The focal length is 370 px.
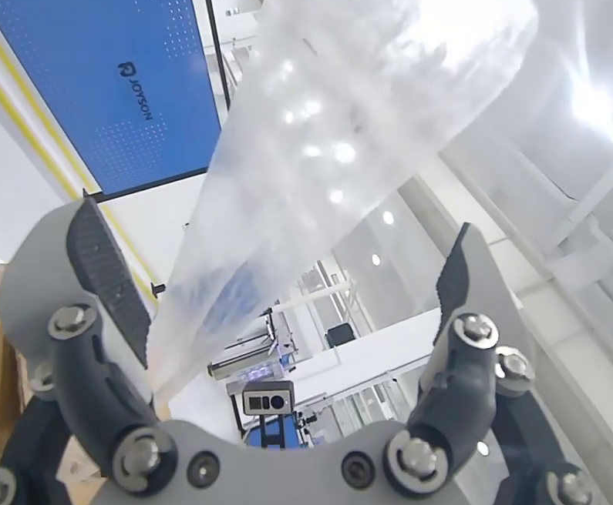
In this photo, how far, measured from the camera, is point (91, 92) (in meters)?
1.90

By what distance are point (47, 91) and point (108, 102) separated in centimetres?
31.5

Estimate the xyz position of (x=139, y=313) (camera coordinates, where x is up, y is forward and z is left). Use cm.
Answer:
(-1.7, 10.1, 4.6)

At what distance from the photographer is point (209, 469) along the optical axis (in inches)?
2.52

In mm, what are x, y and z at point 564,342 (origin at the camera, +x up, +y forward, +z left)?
(-1028, 4428, -2949)

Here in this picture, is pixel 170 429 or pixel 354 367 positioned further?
pixel 354 367

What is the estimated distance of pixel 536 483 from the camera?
7.0cm

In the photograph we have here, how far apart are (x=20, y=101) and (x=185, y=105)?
0.88 metres

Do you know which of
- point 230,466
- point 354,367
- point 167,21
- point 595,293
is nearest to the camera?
point 230,466

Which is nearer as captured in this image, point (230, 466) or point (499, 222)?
point (230, 466)

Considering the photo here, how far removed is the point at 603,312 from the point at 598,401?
3.228 ft

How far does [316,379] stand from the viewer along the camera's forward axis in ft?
17.74

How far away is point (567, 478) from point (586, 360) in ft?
17.69

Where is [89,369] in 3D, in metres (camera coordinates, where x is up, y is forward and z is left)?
(-0.023, 0.070, 0.041)

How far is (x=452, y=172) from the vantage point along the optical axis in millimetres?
5564

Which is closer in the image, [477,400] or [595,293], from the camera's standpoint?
[477,400]

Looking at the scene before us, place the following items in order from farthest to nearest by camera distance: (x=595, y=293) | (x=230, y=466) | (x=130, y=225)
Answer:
(x=595, y=293) → (x=130, y=225) → (x=230, y=466)

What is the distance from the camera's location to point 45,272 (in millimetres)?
79

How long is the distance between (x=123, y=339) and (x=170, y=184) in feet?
8.94

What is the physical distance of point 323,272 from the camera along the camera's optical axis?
7060 millimetres

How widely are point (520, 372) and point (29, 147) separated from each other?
2.29 metres

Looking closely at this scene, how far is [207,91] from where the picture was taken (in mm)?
2149

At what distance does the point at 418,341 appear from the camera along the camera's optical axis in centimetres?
536.0
